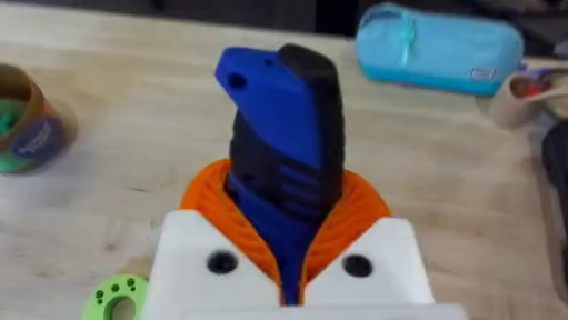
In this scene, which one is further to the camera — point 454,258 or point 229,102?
point 229,102

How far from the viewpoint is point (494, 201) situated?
0.593m

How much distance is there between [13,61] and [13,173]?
21.8cm

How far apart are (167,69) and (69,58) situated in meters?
0.174

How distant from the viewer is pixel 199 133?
0.642 metres

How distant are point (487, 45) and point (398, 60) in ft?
0.428

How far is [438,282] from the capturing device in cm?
53.8

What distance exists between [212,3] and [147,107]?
4.981ft

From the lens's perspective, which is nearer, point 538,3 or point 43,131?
point 43,131

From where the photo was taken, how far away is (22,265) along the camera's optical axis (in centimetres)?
54.0

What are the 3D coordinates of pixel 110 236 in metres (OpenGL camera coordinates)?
(-0.240, -0.105, -0.560)

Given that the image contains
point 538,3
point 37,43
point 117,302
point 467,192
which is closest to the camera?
point 117,302

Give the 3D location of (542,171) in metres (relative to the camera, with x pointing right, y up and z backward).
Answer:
(0.390, -0.017, -0.617)

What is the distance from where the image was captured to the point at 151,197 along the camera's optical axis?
0.589 metres

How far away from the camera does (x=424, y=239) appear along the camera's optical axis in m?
0.565

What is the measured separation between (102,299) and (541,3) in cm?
178.1

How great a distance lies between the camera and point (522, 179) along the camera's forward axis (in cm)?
61.1

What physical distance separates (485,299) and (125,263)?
1.551 ft

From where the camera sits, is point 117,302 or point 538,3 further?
point 538,3

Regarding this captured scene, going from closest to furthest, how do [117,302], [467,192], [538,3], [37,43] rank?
1. [117,302]
2. [467,192]
3. [37,43]
4. [538,3]

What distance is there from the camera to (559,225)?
57.8cm

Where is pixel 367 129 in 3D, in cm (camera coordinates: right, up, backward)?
(13.3, 4.9, -65.1)

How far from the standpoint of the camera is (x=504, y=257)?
0.555 m
